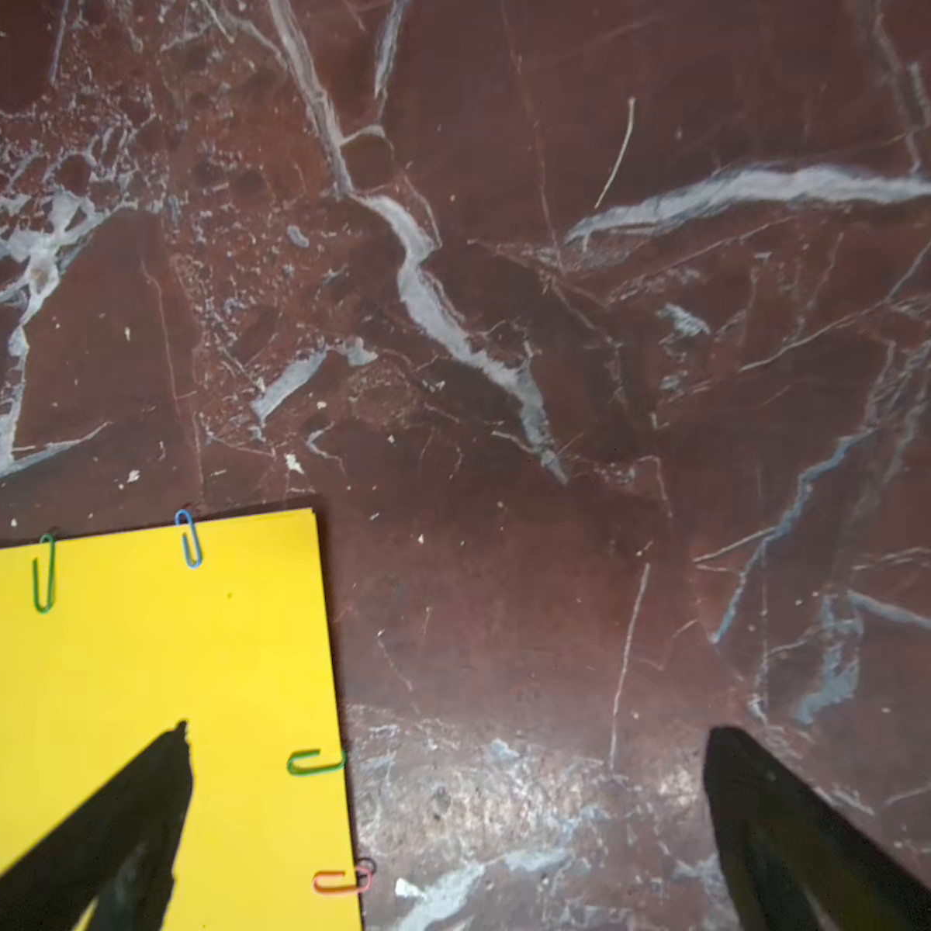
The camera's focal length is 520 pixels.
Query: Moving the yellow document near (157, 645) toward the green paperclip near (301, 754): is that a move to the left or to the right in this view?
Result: right
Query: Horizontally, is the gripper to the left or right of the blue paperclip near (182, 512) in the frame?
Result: right
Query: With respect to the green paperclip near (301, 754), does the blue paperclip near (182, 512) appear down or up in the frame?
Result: up
